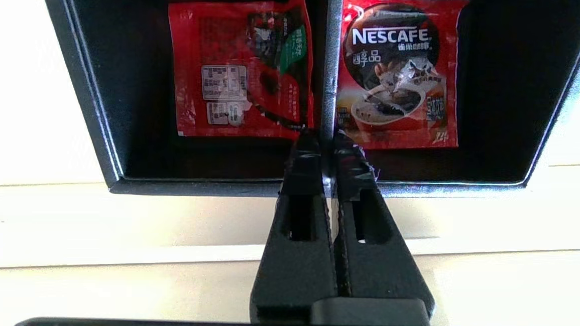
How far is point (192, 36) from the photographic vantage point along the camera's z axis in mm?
167

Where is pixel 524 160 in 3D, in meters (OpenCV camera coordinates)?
(0.106, -0.001, 0.143)

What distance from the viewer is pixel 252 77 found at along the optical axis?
17.1 centimetres

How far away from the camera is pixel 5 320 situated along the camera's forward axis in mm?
168

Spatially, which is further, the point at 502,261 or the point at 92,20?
the point at 502,261

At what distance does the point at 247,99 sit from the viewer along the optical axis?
17.4 cm

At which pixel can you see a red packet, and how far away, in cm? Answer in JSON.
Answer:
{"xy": [242, 66], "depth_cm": 17.0}

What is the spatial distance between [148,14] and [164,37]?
15mm

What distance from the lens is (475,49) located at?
167mm

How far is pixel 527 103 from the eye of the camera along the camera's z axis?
0.465ft

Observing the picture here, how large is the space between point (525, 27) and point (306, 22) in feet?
0.326

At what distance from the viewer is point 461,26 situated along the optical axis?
0.544 feet

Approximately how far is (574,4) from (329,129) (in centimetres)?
10.6

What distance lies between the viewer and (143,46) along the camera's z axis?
0.502 feet

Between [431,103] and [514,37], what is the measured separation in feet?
0.152

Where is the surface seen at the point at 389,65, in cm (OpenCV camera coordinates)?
(5.2, -5.1, 16.8)

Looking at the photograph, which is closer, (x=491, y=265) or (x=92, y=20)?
(x=92, y=20)
